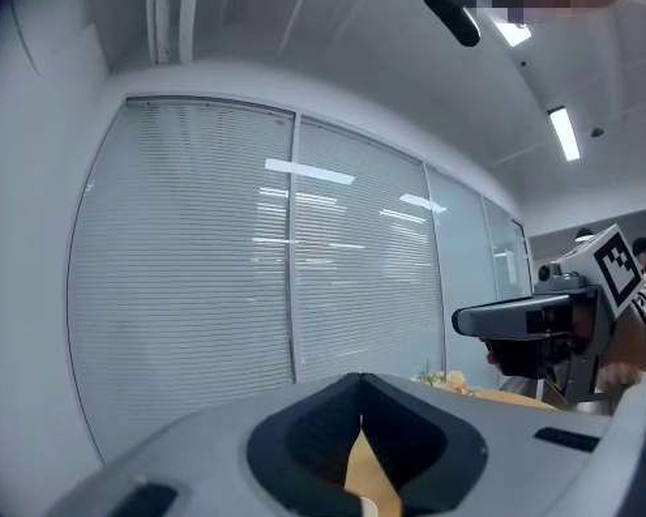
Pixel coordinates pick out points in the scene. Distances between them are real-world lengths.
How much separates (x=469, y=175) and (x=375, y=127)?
134.2cm

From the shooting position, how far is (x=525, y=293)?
6.677 ft

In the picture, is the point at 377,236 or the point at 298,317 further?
the point at 377,236

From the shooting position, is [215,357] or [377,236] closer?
[215,357]

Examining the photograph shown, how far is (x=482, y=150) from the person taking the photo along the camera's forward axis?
211.8 cm

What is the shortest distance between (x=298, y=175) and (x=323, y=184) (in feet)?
0.477

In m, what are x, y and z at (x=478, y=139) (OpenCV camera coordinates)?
(2.134, -1.813, 2.096)

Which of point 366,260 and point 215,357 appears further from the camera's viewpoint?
point 366,260

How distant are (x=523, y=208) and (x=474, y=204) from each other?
219.6 centimetres

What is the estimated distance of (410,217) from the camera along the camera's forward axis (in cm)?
129.7

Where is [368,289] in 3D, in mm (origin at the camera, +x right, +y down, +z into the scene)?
(253, 171, 1070)

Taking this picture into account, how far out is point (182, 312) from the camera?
750mm

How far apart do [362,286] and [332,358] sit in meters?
0.416

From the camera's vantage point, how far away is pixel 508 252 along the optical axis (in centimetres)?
193.2

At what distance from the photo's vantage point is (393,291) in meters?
1.126

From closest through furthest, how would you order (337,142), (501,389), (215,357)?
(215,357), (337,142), (501,389)

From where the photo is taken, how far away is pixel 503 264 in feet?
5.932

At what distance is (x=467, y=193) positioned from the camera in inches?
67.88

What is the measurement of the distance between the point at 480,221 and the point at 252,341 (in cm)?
236.1

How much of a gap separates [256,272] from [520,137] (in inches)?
148.85

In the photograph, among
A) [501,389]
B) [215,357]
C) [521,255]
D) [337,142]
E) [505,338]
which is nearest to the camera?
[505,338]

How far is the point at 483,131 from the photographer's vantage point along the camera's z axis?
210.5 centimetres

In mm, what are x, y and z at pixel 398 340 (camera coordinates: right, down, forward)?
(451, 497, 1070)
